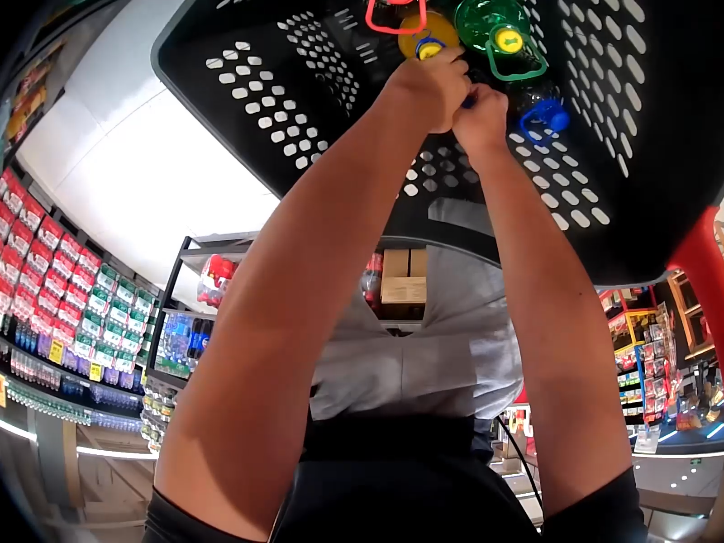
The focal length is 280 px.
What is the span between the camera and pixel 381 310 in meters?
1.083

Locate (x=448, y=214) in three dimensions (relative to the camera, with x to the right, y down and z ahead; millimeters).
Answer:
(153, -101, 471)

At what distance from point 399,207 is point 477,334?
204 millimetres

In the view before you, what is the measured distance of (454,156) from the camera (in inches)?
14.60

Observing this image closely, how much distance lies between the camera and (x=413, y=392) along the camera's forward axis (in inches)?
13.03

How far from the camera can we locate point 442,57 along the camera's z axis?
225 millimetres

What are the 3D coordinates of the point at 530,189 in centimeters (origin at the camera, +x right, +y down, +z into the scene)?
(15.4, -7.7, 21.5)

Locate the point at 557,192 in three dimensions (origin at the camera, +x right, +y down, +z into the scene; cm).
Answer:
(23.6, -9.8, 26.7)

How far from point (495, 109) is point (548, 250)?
7.09 inches

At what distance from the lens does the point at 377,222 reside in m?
0.171

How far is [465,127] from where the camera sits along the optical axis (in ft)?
0.870

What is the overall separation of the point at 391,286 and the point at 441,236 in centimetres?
65.8

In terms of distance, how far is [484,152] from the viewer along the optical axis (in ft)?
0.821

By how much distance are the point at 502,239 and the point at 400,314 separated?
2.916 feet

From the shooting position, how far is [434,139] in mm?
424

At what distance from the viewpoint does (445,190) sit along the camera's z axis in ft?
1.167

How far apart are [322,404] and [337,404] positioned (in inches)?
1.00
